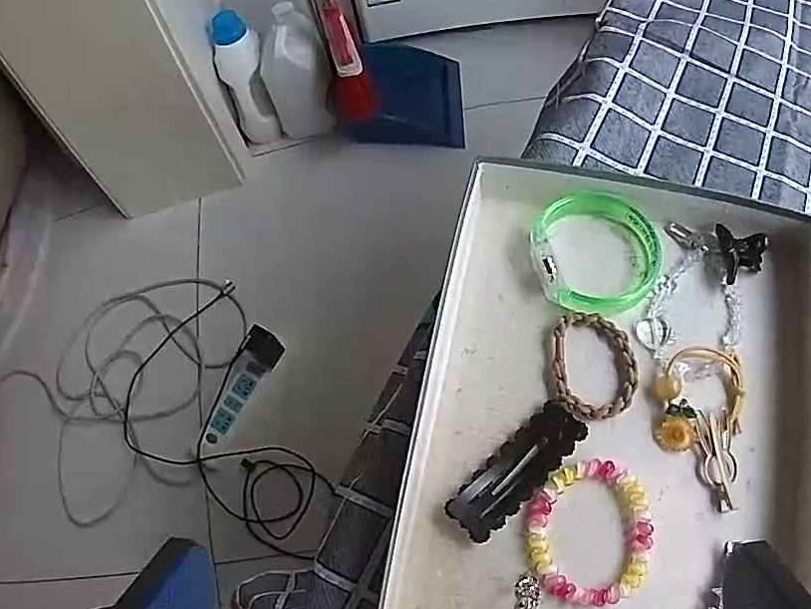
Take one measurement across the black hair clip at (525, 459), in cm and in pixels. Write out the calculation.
True size ≈ 7.9 cm
Edge pixels: (461, 526), (570, 414)
Size in pixels = sqrt((570 - 461)^2 + (526 - 414)^2) = 156 px
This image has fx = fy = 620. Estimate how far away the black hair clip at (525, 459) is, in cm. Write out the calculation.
Depth = focal length * true size / size in pixels = 620 * 7.9 / 156 = 31.4 cm
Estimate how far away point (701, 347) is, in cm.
31.8
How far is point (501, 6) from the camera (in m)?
1.109
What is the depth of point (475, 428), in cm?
32.2
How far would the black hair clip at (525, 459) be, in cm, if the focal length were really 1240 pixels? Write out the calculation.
Depth = focal length * true size / size in pixels = 1240 * 7.9 / 156 = 62.8 cm
